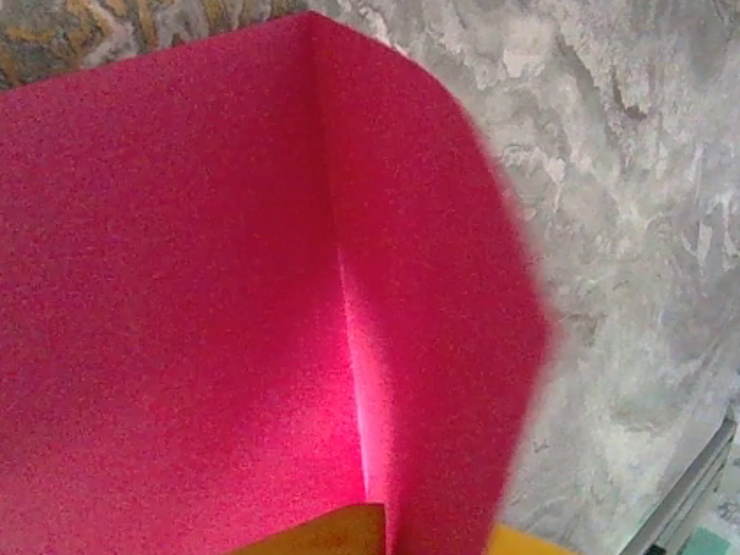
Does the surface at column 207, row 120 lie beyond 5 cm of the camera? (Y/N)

Y

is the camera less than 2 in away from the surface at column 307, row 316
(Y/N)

N

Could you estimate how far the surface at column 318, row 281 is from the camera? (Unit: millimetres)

124 mm

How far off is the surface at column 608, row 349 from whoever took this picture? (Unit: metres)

0.28 m

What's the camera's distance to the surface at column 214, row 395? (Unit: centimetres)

11 cm

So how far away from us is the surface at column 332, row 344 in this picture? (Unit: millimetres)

131 mm

